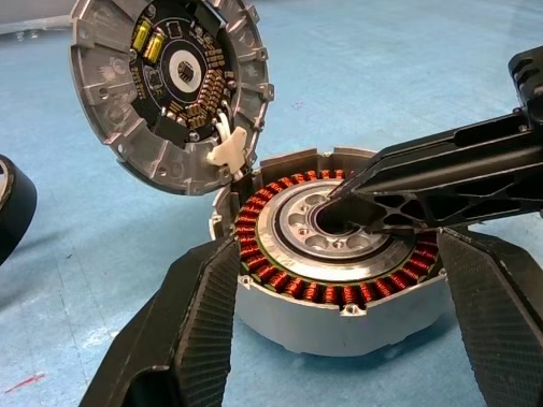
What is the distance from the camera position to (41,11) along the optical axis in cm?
45.7

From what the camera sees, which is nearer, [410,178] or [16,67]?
[410,178]

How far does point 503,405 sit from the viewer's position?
0.241 feet

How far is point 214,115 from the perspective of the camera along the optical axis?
16.5 centimetres

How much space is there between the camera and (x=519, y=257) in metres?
0.08

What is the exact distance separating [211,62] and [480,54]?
30.8 centimetres

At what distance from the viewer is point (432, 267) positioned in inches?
5.23

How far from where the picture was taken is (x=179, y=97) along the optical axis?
0.494 ft

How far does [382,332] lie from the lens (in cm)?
12.3

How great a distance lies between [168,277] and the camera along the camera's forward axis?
0.08 metres

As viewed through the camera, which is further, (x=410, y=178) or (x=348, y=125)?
(x=348, y=125)

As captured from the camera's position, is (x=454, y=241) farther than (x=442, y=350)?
No

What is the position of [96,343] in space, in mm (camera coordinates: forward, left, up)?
(151, 60, -48)

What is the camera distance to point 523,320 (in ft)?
0.22

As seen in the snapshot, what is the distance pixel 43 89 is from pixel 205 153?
0.24 metres

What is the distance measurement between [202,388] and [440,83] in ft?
1.02

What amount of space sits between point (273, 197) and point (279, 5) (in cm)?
42.5

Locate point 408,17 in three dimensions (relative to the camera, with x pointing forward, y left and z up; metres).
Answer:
(0.463, -0.155, 0.211)

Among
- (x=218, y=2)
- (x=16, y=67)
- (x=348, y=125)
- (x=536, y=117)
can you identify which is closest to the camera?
(x=536, y=117)

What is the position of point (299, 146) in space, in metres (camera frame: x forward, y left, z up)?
(0.248, -0.017, 0.033)

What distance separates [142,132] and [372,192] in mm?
75

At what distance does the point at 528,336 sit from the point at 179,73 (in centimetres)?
13.1

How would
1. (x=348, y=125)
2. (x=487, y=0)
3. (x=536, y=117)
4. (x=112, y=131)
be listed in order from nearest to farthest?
(x=536, y=117) < (x=112, y=131) < (x=348, y=125) < (x=487, y=0)
